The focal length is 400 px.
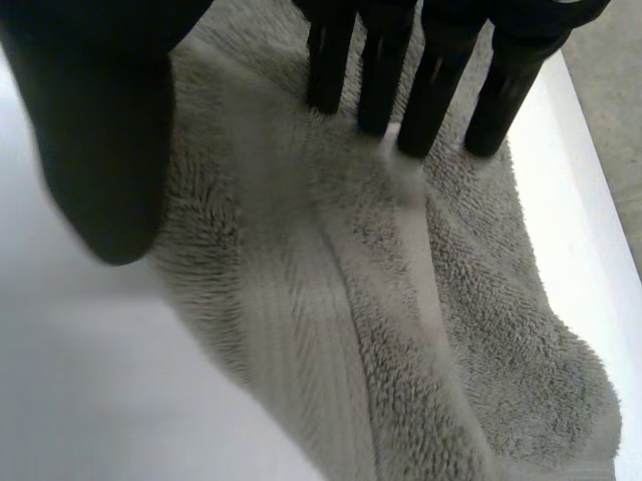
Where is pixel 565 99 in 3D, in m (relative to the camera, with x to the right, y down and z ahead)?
(0.355, -0.198, 0.562)

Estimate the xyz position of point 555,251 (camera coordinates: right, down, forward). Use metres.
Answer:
(0.206, 0.012, 0.341)

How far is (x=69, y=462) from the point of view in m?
0.094

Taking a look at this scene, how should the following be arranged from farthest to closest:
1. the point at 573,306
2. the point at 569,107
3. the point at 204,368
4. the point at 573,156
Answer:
the point at 569,107, the point at 573,156, the point at 573,306, the point at 204,368

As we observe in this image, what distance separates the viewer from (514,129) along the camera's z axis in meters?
0.368

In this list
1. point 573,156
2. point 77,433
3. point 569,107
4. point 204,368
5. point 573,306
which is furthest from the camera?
point 569,107

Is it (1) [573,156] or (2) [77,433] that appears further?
(1) [573,156]

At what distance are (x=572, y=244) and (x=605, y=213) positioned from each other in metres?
0.187

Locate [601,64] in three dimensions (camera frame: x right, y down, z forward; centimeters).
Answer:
(44.5, -27.1, 61.4)

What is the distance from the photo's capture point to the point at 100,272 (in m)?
0.112

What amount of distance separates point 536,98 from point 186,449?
0.500 metres

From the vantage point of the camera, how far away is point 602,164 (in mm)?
590

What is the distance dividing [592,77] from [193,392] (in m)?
0.754

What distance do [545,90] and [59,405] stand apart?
0.579 m

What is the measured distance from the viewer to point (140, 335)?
0.371ft

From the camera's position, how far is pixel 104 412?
4.01 inches

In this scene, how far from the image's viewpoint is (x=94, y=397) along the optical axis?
0.102 m

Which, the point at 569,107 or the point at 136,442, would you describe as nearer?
the point at 136,442

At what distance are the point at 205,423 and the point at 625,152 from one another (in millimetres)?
686

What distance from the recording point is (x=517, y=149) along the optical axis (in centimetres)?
35.6

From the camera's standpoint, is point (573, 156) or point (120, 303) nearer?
point (120, 303)

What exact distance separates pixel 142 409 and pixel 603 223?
1.810 ft

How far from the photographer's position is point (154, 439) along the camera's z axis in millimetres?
107
